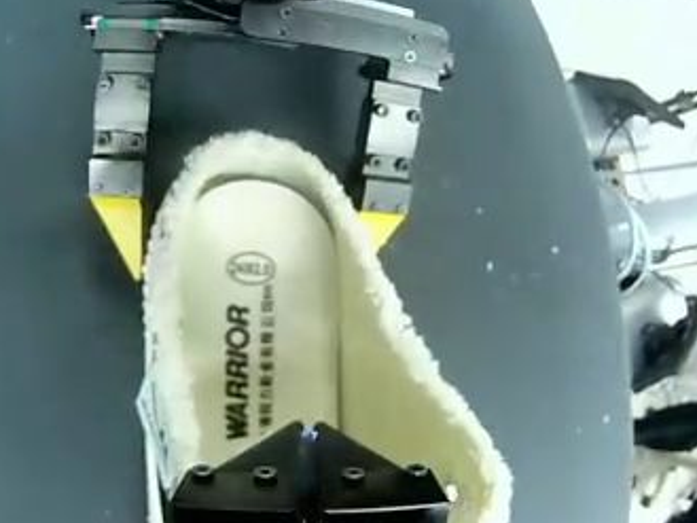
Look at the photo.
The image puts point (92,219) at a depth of 16.5 centimetres.
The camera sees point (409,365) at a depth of 13.1 centimetres.
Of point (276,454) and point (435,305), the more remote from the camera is point (435,305).
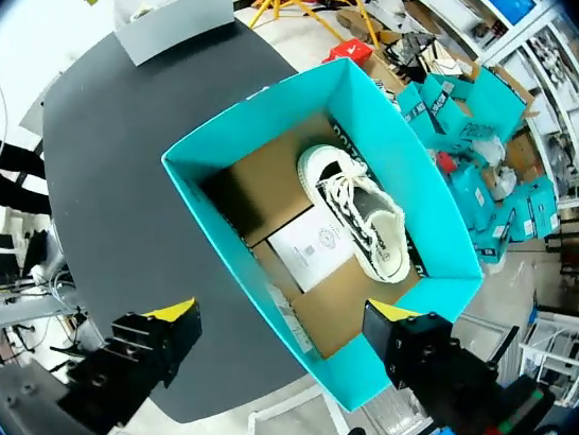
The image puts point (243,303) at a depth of 35.4 centimetres.
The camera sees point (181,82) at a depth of 38.5 centimetres.
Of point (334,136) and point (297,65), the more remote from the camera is point (297,65).
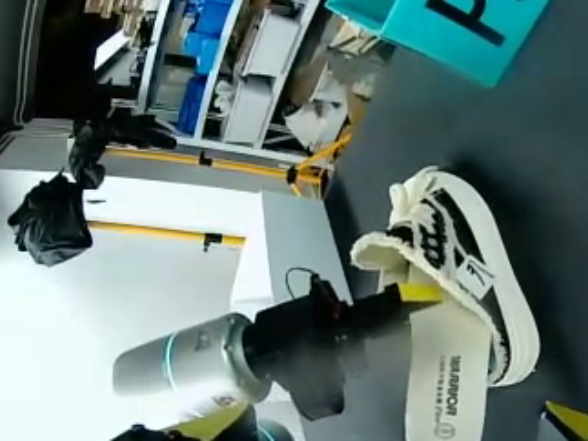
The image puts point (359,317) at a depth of 34.1 centimetres.
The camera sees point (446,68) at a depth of 48.1 centimetres.
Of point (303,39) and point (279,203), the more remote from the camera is point (303,39).
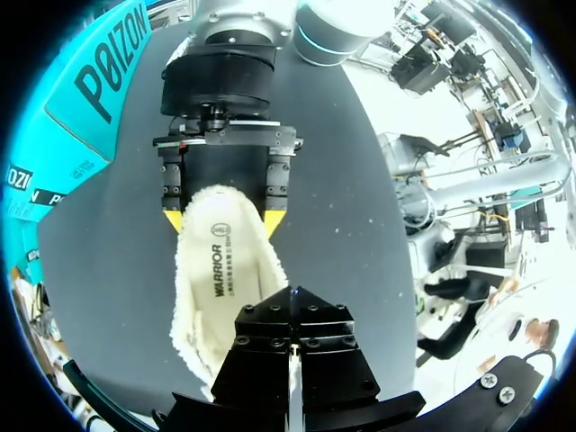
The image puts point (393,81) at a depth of 136.2 centimetres.
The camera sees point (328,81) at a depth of 25.5 centimetres.
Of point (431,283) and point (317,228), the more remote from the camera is point (431,283).
